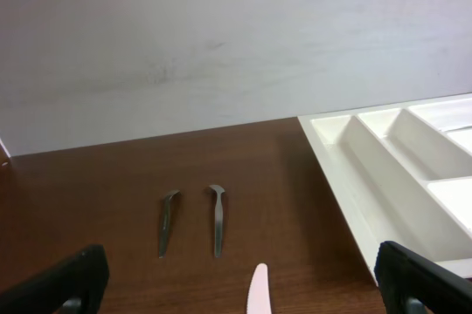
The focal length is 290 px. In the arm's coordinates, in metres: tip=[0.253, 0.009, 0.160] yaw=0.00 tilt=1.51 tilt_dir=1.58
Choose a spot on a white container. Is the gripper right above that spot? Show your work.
White container: pixel (426, 192)
Spot straight below the gripper: below the image
Error right in the image ≈ 0.174 m
Error up in the image ≈ 0.171 m
Image right, in the arm's axes = (cos(yaw), sin(yaw)) = (cos(0.00), sin(0.00)) = (1.000, 0.000)
Image up, in the arm's axes = (-sin(yaw), cos(yaw)) = (0.000, 1.000)
Move = error right × image right + error up × image up = 0.174 × (1.000, 0.000) + 0.171 × (0.000, 1.000) = (0.174, 0.171) m
Goal = tip + move = (0.253, 0.009) + (0.174, 0.171) = (0.427, 0.180) m
Distance to move = √(0.174² + 0.171²) = 0.244 m
Lined up (within 0.02 m)? 0.244 ≥ 0.02, so no
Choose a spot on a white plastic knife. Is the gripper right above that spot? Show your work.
White plastic knife: pixel (259, 296)
Spot straight below the gripper: below the image
Error right in the image ≈ -0.008 m
Error up in the image ≈ 0.101 m
Image right, in the arm's axes = (cos(yaw), sin(yaw)) = (cos(0.00), sin(0.00)) = (1.000, 0.000)
Image up, in the arm's axes = (-sin(yaw), cos(yaw)) = (0.000, 1.000)
Move = error right × image right + error up × image up = -0.008 × (1.000, 0.000) + 0.101 × (0.000, 1.000) = (-0.008, 0.101) m
Goal = tip + move = (0.253, 0.009) + (-0.008, 0.101) = (0.245, 0.110) m
Distance to move = √((-0.008)² + 0.101²) = 0.101 m
Lined up (within 0.02 m)? 0.101 ≥ 0.02, so no
